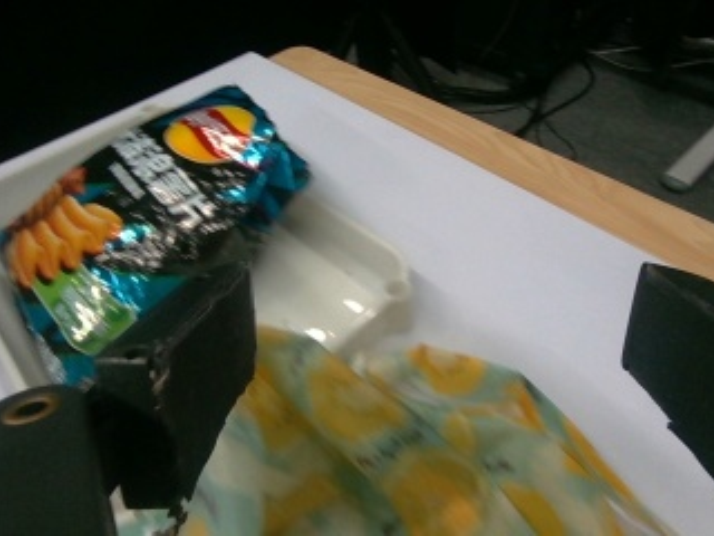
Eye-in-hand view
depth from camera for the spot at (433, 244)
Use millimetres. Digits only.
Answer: 359
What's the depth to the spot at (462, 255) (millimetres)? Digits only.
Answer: 348
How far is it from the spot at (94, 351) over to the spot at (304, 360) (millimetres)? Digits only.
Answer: 136
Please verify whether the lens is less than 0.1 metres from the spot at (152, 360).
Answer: Yes.
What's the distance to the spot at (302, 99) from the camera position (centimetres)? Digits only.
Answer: 51.4
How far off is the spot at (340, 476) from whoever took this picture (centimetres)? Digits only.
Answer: 22.0
